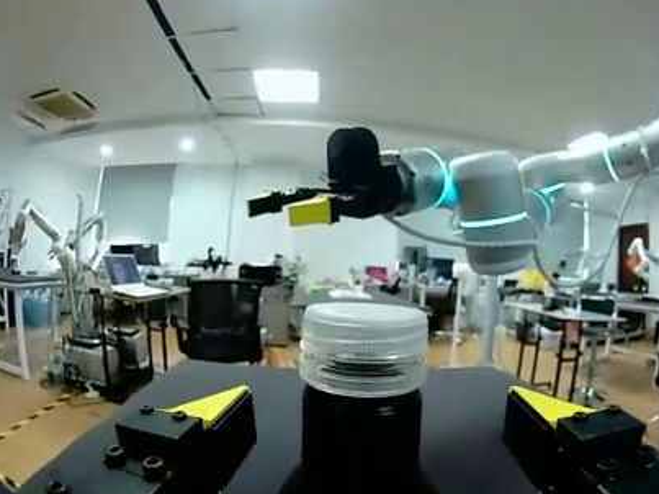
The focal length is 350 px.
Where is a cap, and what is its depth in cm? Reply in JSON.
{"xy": [358, 347], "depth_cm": 8.7}
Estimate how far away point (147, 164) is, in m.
4.11
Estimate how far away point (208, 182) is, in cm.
428.6
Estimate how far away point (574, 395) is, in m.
2.50
